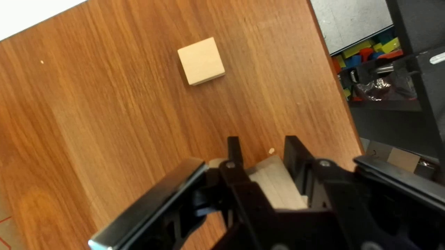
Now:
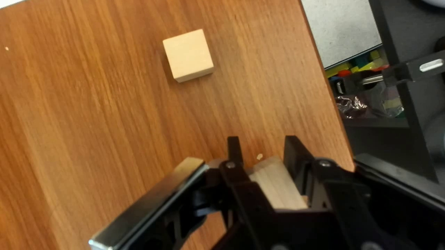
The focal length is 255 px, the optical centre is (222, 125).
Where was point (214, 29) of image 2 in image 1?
[225, 33]
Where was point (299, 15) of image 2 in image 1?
[307, 14]
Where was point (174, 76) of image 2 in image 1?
[189, 82]
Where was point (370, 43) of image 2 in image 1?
hidden
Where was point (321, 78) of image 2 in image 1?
[330, 75]
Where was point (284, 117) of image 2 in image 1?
[294, 113]
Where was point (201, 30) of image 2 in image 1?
[212, 38]
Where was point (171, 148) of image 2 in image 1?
[190, 145]
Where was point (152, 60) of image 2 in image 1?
[169, 65]
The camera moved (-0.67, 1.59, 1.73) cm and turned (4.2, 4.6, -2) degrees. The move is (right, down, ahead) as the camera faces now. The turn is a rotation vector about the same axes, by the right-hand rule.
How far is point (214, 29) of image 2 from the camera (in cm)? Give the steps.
Match in image 1: (225, 33)
Lens distortion: small
With the camera's turn undone = (225, 33) rotated by (-4.2, -4.6, 2) degrees = (207, 53)
Shift in y = 53 − 29 = 24 px
Pixels from centre = 53 − 125 = -72 px
Depth = (focal length × move down − pixels from centre × move ahead) / shift = (255 × 1.59 − (-72) × 1.73) / 24 = (405.45 − (-124.56)) / 24 = 530.01 / 24 = 22.1 cm
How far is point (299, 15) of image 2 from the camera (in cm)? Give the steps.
Match in image 1: (307, 14)
Lens distortion: small
With the camera's turn undone = (307, 14) rotated by (-4.2, -4.6, 2) degrees = (286, 40)
Shift in y = 40 − 15 = 25 px
Pixels from centre = 40 − 125 = -85 px
Depth = (focal length × move down − pixels from centre × move ahead) / shift = (255 × 1.59 − (-85) × 1.73) / 25 = (405.45 − (-147.05)) / 25 = 552.5 / 25 = 22.1 cm
